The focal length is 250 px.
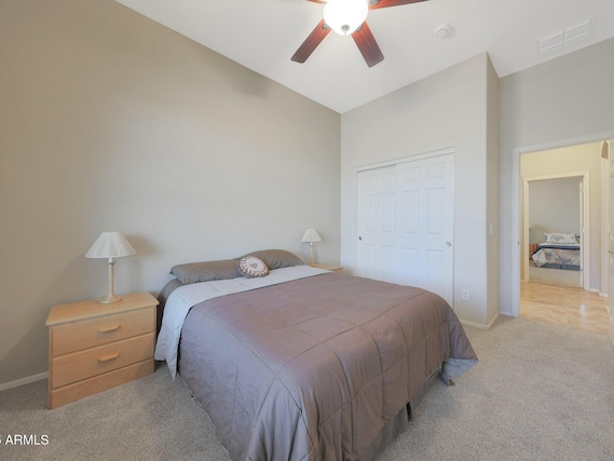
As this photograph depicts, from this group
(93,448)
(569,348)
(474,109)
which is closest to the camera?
(93,448)

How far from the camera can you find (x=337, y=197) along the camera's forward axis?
406 centimetres

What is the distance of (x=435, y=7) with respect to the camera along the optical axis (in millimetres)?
2024

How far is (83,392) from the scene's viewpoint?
1698mm

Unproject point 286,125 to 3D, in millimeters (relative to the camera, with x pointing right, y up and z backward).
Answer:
(-260, 1387, -3354)

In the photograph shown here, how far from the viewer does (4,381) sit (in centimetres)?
180

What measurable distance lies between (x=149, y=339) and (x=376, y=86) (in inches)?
145

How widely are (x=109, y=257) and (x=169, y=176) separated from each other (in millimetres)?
923

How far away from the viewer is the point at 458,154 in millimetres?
2789

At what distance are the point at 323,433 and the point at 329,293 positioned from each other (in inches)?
41.4

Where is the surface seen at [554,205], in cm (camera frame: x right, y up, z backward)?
(663, 67, -650)

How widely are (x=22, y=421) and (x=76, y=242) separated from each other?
3.70 ft

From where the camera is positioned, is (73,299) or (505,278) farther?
(505,278)

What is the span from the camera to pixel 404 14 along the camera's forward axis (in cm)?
210

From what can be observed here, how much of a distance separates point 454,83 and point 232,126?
2.54 m

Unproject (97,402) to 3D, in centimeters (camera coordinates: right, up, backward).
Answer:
(-133, -110, -167)

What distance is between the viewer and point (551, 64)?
8.75 ft

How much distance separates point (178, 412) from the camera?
1575mm

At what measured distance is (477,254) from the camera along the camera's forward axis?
2.67 meters

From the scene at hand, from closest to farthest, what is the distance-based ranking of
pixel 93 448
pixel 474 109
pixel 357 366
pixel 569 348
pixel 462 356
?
1. pixel 357 366
2. pixel 93 448
3. pixel 462 356
4. pixel 569 348
5. pixel 474 109

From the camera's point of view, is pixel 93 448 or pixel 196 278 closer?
pixel 93 448

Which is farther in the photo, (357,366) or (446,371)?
(446,371)

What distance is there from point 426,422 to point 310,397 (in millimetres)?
1009
